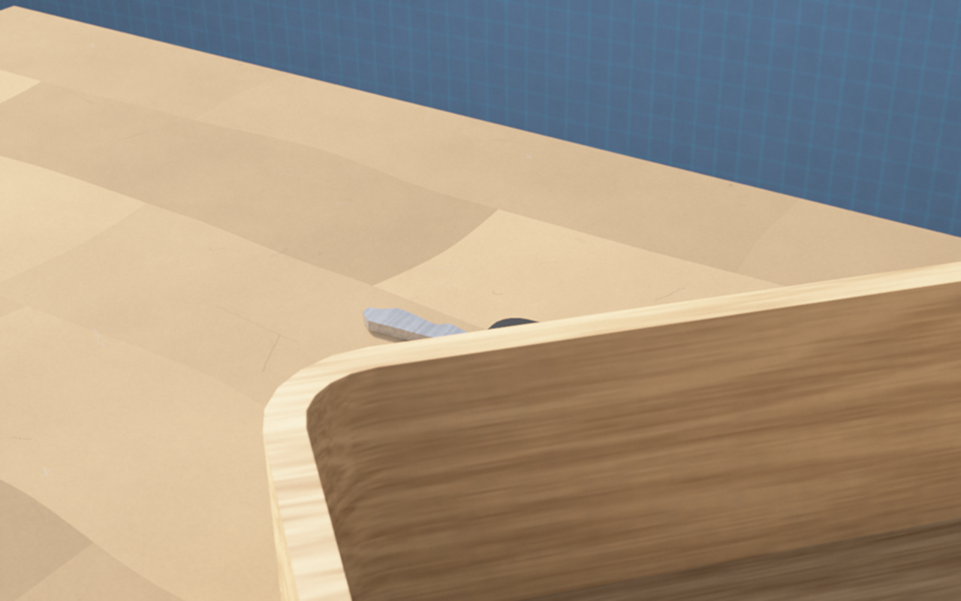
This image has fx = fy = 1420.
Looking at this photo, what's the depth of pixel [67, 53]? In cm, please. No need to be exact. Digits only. 47
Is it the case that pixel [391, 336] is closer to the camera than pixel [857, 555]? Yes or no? No
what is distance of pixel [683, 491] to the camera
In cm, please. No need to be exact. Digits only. 23
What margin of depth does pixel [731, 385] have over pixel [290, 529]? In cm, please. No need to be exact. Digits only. 5
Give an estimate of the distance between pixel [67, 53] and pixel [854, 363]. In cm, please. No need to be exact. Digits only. 33
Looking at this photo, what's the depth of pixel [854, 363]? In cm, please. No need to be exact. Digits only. 23
